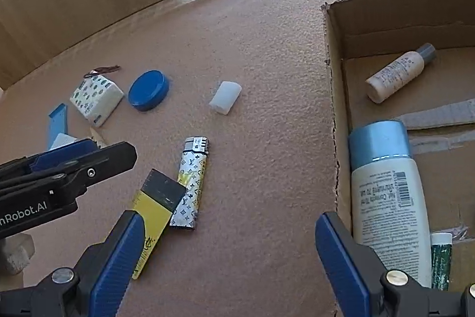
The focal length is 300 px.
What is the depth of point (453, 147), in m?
0.176
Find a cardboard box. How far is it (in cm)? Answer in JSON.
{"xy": [458, 115], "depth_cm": 18.2}
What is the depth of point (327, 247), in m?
0.097
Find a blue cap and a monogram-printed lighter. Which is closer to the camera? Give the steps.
Blue cap: at (381, 139), depth ≈ 17.6 cm
Monogram-printed lighter: at (195, 146), depth ≈ 26.5 cm
Comparison: 17.6 < 26.5
Closer to the camera: blue cap
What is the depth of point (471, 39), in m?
0.194
